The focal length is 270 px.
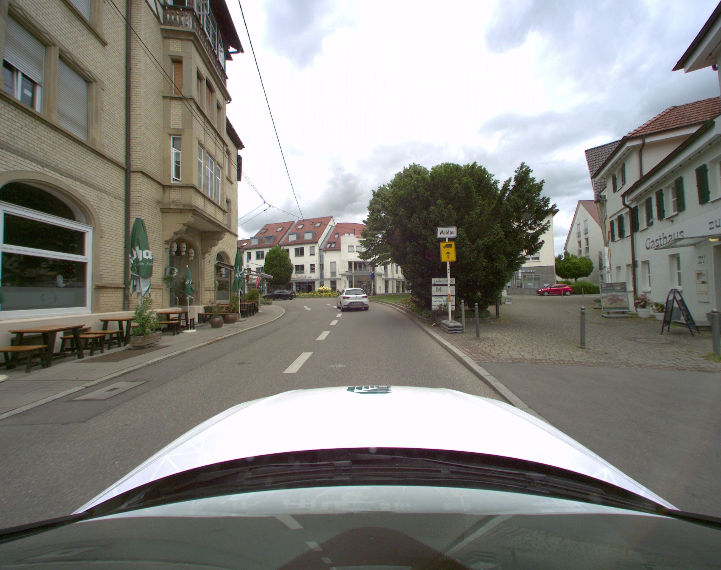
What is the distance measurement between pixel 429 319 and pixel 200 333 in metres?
8.11

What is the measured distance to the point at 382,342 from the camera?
23.9 ft

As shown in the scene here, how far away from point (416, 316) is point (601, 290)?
321 inches

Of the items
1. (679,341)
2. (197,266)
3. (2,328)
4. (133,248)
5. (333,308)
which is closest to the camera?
(2,328)

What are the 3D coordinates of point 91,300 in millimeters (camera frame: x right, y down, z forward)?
(-7641, 479, 7524)

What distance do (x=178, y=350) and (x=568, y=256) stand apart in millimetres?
47387

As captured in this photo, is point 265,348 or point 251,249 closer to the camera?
point 265,348

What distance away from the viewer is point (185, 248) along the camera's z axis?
1167cm

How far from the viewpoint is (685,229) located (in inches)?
364

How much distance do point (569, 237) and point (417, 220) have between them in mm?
52085

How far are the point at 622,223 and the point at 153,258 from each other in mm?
20216

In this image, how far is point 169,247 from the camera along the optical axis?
10345mm

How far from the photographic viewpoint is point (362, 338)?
25.6 ft

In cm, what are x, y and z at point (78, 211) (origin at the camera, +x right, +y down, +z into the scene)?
(-793, -194, 744)

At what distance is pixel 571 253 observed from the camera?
130ft

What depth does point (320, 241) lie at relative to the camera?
50317 millimetres

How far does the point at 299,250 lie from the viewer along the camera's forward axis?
2066 inches

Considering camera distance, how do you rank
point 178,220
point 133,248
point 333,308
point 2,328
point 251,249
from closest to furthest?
point 2,328 → point 133,248 → point 178,220 → point 333,308 → point 251,249

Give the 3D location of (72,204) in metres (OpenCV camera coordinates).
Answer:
(-7.89, -2.09, 7.27)

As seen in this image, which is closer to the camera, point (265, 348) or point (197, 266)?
point (265, 348)

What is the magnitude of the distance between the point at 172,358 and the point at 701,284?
1545 cm

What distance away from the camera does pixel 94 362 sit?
5.80 m

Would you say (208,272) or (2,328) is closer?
(2,328)
